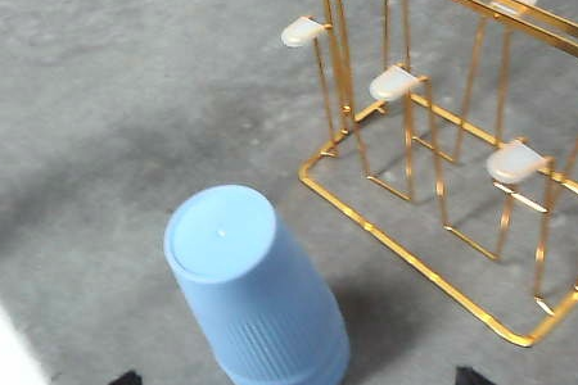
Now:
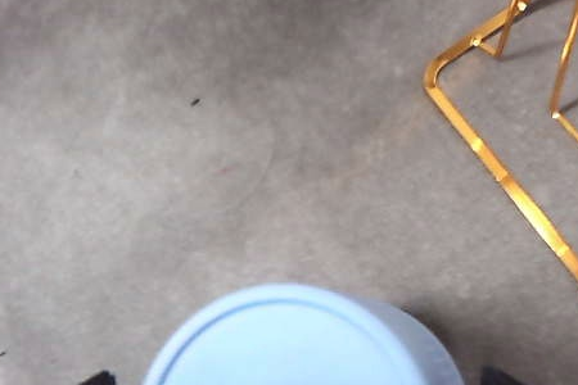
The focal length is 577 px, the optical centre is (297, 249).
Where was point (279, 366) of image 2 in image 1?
[218, 212]
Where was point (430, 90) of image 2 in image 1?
[303, 179]
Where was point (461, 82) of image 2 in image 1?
[320, 173]
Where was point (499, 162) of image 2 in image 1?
[347, 206]
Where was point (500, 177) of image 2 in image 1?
[349, 214]
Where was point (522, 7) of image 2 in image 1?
[345, 132]
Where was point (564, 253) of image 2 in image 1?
[389, 243]
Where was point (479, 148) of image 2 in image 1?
[335, 202]
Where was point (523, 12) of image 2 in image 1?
[346, 134]
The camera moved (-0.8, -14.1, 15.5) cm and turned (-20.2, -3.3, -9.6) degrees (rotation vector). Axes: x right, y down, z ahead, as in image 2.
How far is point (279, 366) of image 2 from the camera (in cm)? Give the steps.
In image 1: (218, 212)
Lens distortion: small
Corrected for the turn = (218, 212) rotated by (20.2, 3.3, 9.6) degrees = (272, -16)
Shift in y = -16 − 366 = -382 px
Pixels from centre = -16 − 249 = -265 px
Depth = (focal length × move down − pixels from centre × move ahead) / shift = (577 × (-14.1) − (-265) × 15.5) / (-382) = (-8135.7 − (-4107.5)) / (-382) = -4028.2 / (-382) = 10.5 cm
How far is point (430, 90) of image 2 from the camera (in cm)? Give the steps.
In image 1: (303, 179)
Lens distortion: small
Corrected for the turn = (303, 179) rotated by (20.2, 3.3, 9.6) degrees = (371, -41)
Shift in y = -41 − 90 = -131 px
Pixels from centre = -41 − 249 = -290 px
Depth = (focal length × move down − pixels from centre × move ahead) / shift = (577 × (-14.1) − (-290) × 15.5) / (-131) = (-8135.7 − (-4495)) / (-131) = -3640.7 / (-131) = 27.8 cm
